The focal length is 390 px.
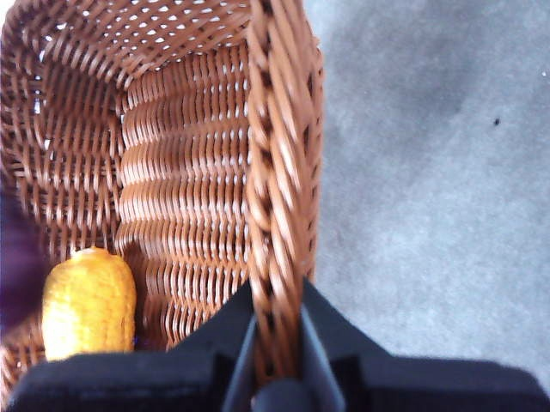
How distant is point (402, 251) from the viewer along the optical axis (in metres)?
0.25

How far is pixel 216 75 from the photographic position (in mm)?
210

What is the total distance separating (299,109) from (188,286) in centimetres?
13.2

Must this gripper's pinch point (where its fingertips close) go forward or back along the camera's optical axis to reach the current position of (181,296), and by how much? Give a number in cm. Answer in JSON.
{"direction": "forward", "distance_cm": 6.8}

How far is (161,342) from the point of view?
209 millimetres

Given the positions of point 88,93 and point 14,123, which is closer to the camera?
point 14,123

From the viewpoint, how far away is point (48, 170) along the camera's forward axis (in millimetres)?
234

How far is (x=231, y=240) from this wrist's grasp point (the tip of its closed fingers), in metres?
0.06

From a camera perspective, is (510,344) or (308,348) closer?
(308,348)

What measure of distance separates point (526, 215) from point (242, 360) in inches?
7.33

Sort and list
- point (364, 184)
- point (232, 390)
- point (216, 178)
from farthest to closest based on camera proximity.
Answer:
1. point (364, 184)
2. point (216, 178)
3. point (232, 390)

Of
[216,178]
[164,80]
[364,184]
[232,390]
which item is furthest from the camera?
[364,184]

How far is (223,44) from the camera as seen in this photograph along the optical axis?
0.678 feet

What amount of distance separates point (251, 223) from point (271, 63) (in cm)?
4.1

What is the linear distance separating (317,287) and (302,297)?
0.599 feet

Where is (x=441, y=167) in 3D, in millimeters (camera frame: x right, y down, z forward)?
(97, -23, 238)

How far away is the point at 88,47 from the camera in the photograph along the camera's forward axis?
0.23 m

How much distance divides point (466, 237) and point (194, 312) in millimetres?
157

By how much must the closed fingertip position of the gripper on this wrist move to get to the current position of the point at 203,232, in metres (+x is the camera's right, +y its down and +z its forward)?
(-0.041, -0.012, 0.067)

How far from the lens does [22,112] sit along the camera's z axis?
22.5 centimetres

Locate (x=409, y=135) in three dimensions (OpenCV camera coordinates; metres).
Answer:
(0.083, -0.045, 0.253)

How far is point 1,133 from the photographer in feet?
0.70

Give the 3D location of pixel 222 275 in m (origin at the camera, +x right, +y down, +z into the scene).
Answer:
(-0.029, 0.034, 0.187)

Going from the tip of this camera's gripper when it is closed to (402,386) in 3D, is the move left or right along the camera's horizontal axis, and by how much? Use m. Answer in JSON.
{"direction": "right", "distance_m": 0.017}

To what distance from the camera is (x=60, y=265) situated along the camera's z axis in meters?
0.21

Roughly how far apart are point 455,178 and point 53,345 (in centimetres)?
23.4

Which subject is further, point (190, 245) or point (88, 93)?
point (88, 93)
